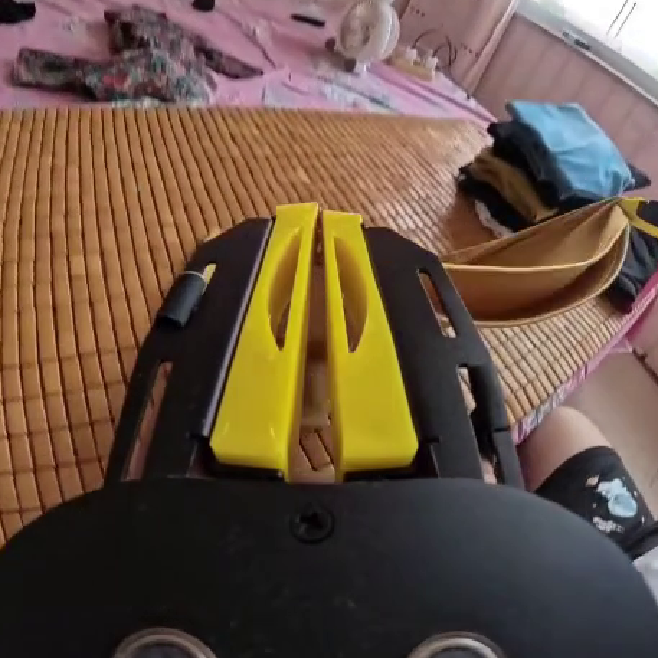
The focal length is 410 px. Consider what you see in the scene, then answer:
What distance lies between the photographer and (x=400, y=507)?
0.190 feet

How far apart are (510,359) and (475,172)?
46.3cm

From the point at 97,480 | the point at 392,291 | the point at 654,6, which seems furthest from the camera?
the point at 654,6

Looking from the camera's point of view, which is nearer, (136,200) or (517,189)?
(136,200)

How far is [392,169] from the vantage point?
859mm

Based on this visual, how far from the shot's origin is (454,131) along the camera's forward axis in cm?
109.8

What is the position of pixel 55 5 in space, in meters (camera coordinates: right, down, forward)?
(-0.914, -0.956, 0.826)

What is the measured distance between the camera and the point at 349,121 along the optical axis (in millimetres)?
921

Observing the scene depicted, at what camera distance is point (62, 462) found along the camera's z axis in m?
0.36

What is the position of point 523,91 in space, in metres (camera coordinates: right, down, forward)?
(0.956, -1.074, 1.567)

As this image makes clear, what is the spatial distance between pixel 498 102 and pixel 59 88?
189.9 centimetres

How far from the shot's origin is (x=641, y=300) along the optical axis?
85.4 centimetres

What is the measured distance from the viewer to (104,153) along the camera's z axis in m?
0.60

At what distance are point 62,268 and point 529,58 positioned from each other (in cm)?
203.5

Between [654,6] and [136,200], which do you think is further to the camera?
[654,6]

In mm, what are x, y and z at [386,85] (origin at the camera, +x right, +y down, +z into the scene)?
(196, -788, 1157)

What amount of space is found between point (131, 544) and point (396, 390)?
5.2cm

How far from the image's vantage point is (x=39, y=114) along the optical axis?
585 mm

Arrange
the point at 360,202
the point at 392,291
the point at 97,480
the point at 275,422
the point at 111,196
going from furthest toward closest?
1. the point at 360,202
2. the point at 111,196
3. the point at 97,480
4. the point at 392,291
5. the point at 275,422

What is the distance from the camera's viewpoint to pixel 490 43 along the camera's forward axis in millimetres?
1514

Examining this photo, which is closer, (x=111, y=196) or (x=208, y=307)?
(x=208, y=307)

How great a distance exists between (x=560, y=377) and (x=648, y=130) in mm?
1351

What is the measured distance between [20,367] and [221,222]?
0.36 m
